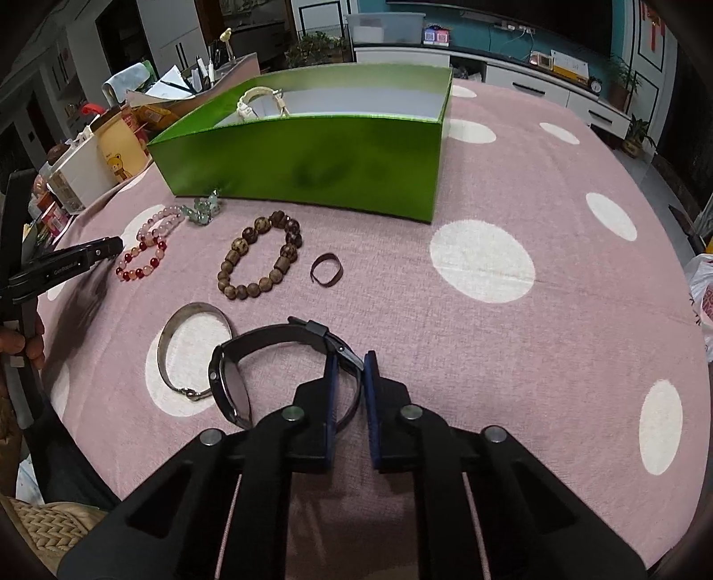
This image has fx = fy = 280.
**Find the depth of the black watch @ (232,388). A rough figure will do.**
0.11 m or so.

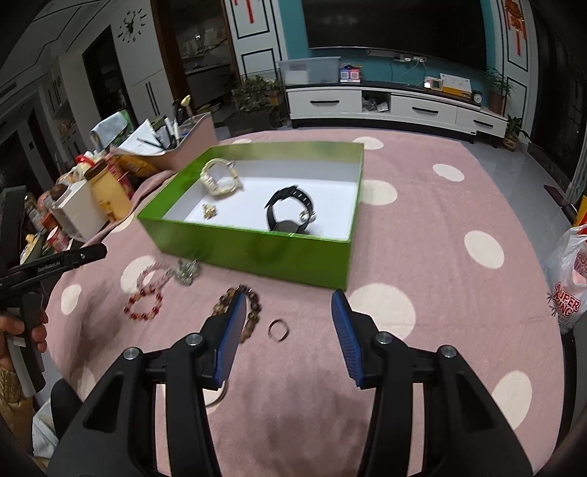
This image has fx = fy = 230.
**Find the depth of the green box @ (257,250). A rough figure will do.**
0.21 m or so.

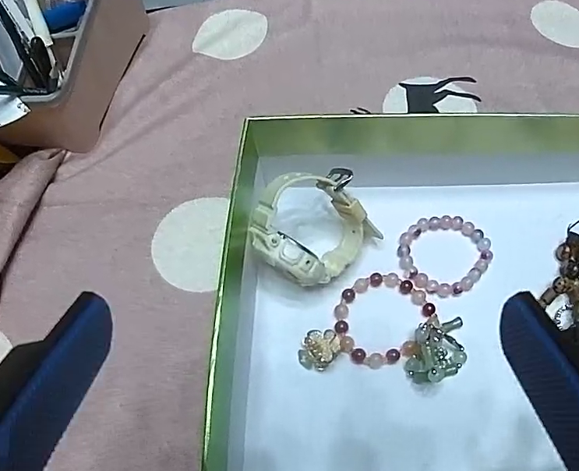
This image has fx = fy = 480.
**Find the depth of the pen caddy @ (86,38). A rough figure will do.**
0.32 m or so.

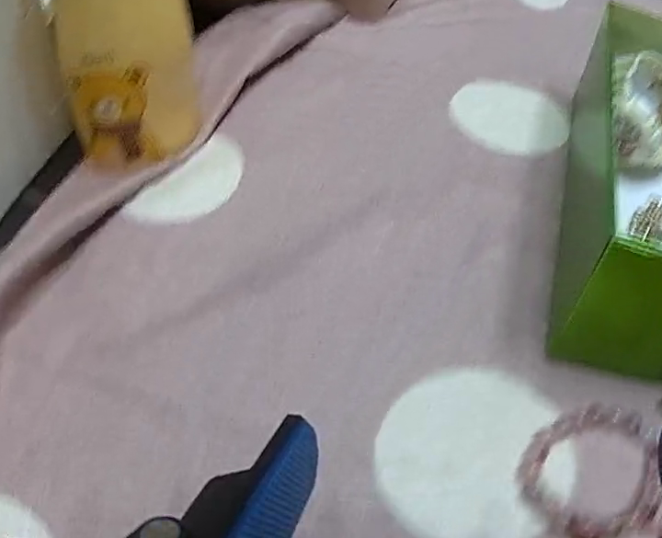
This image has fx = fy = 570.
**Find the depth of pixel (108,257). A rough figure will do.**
0.24 m or so.

